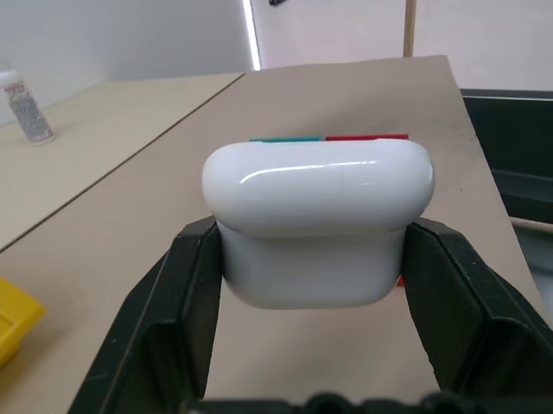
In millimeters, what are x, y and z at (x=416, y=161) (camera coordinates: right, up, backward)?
(30, 10, -73)

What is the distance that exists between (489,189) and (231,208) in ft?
0.82

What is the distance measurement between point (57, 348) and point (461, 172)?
31.3 centimetres

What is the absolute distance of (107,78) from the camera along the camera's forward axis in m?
0.82

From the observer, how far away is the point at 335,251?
0.09 meters

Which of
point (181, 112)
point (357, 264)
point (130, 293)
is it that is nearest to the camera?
point (130, 293)

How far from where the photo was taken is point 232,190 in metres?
0.07

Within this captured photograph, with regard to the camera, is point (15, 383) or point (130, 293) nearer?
point (130, 293)

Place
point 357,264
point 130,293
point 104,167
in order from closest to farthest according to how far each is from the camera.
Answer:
point 130,293, point 357,264, point 104,167

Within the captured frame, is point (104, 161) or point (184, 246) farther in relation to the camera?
point (104, 161)

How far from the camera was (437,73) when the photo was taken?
519mm

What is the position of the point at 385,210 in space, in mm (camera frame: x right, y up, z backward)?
(24, 0, -73)

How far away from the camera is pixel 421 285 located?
0.08m

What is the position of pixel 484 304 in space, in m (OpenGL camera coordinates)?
(0.037, -0.017, -0.060)

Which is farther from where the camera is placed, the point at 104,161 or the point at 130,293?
the point at 104,161

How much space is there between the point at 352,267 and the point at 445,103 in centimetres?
40.7

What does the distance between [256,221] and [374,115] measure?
1.263ft

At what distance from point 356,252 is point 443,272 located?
21 mm

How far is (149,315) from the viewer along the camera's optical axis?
2.41 inches

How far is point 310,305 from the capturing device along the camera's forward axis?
0.302ft

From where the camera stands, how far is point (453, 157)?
1.001ft

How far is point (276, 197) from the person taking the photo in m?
0.07

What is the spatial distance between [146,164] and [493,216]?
0.34 metres
